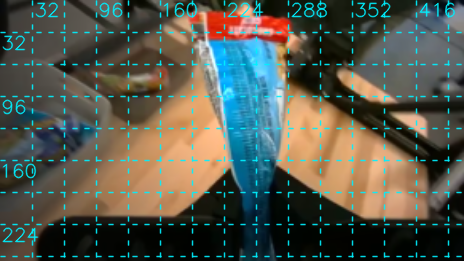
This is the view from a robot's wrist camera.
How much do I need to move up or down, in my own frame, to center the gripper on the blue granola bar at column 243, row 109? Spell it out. Up three centimetres.
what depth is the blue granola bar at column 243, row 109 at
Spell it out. Eight centimetres.
